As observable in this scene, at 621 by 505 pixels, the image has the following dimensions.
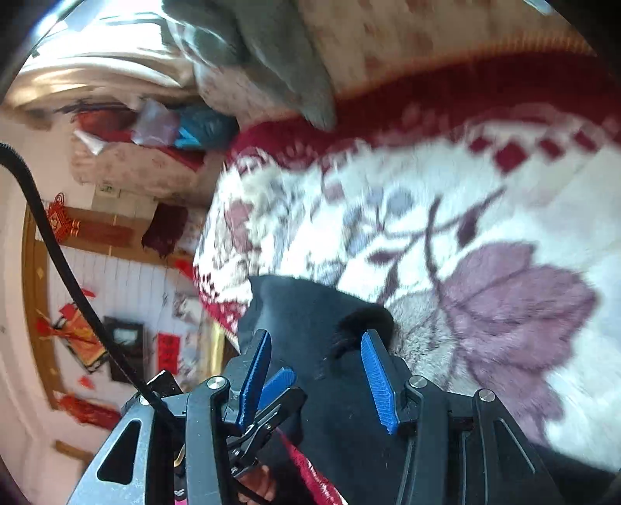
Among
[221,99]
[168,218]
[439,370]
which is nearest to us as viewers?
[439,370]

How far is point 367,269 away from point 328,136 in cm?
27.6

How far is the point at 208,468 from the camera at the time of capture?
0.042 m

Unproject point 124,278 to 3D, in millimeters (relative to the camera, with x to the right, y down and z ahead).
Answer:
(-1614, 27, 1590)

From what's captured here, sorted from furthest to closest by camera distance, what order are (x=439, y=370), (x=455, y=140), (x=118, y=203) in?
1. (x=118, y=203)
2. (x=455, y=140)
3. (x=439, y=370)

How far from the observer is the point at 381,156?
22.0cm

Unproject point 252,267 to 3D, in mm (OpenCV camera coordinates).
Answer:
(-125, -16, 487)

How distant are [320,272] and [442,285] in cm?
14.0

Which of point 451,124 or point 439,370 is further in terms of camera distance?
point 451,124

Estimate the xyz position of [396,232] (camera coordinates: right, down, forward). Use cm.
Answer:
(6.5, -3.3, 17.5)

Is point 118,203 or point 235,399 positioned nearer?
point 235,399

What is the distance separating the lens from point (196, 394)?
72mm

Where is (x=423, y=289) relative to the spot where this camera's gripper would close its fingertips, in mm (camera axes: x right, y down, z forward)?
(69, -28, 12)

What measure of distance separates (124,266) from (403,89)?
2189 mm

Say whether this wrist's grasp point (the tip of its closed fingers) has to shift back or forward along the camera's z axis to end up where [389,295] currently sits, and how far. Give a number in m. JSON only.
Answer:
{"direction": "forward", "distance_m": 0.036}

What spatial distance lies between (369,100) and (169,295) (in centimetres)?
207.4

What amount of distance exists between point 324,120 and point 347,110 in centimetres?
4.4

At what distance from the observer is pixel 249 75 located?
1.100 feet

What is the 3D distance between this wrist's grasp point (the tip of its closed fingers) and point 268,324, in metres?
0.164

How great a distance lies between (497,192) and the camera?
10.8cm

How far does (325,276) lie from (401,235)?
92mm

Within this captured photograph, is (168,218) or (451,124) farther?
(168,218)

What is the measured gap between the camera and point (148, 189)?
51.68 inches

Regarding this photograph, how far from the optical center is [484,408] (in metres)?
0.057

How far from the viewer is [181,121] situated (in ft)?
2.274

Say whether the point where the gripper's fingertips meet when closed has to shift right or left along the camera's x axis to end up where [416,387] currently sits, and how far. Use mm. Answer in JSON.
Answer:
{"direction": "right", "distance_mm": 38}

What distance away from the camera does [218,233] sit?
534mm
